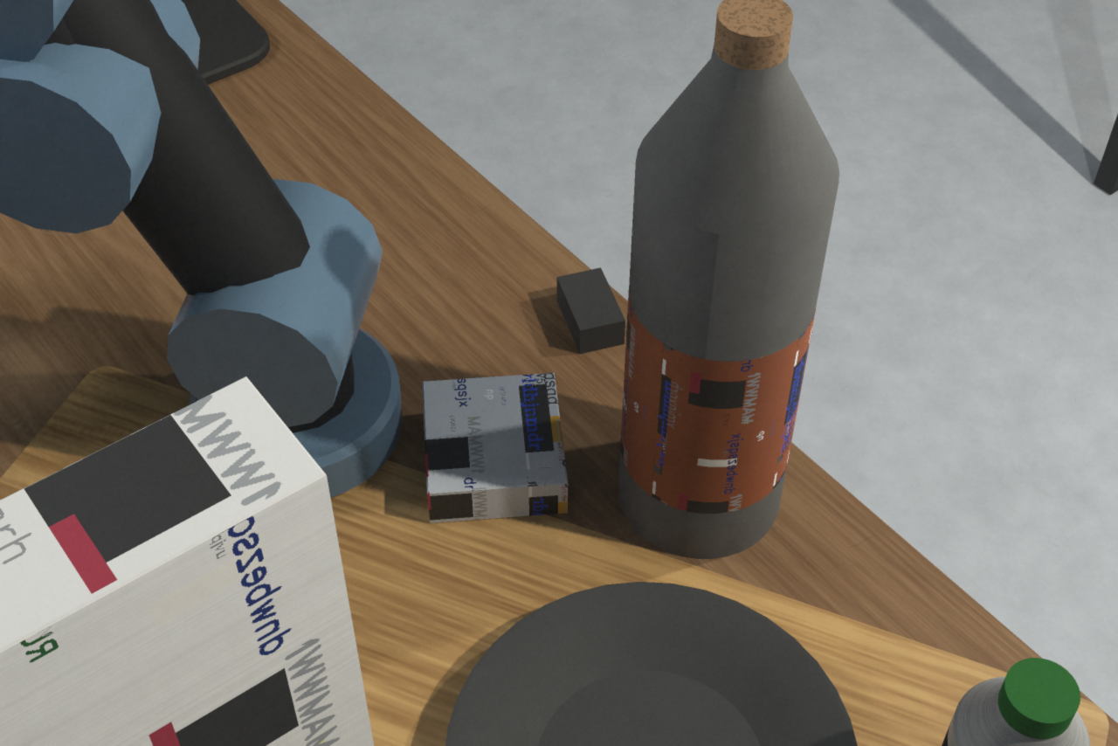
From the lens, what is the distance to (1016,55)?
2410 mm

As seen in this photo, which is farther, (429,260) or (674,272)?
(429,260)

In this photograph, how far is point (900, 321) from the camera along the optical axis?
6.656 feet

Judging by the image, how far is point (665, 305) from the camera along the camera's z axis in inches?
27.13

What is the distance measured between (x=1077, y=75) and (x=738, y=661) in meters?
1.863

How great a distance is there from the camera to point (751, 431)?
2.430 feet

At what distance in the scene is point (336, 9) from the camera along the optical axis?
8.151 feet

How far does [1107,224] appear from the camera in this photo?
2.154 metres

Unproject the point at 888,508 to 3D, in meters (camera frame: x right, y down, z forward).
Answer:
(0.389, 0.160, 1.826)

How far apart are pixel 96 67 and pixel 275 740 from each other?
11.53 inches

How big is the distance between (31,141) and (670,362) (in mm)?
295

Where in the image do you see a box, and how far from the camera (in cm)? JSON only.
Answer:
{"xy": [493, 448], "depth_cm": 82.9}

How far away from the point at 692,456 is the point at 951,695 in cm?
17.4

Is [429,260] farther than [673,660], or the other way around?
[429,260]

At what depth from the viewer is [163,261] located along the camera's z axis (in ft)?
2.475

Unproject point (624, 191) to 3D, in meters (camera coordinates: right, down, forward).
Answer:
(0.092, -0.257, 2.196)

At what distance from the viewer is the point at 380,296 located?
3.094ft
